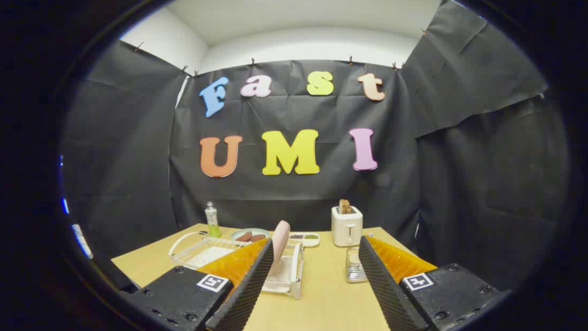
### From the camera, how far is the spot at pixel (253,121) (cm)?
around 107.1 centimetres

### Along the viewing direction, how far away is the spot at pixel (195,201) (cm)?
around 100.6 centimetres

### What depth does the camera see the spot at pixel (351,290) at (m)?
around 0.326 metres

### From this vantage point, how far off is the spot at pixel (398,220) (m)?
around 0.914 metres

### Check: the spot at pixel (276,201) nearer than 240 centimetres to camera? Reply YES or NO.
YES

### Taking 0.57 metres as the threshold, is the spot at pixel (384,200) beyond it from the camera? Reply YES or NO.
YES

